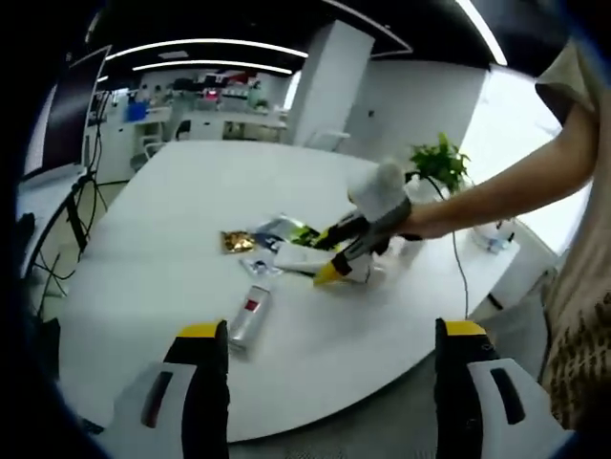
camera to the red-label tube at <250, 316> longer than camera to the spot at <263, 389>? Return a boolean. True
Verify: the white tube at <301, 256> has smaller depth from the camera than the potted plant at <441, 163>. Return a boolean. True
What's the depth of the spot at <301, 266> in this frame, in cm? 32.1 centimeters.
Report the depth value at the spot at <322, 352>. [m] 0.220 meters.
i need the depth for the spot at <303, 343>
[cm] 22.3 centimeters.
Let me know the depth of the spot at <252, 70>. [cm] 379.4 centimeters.
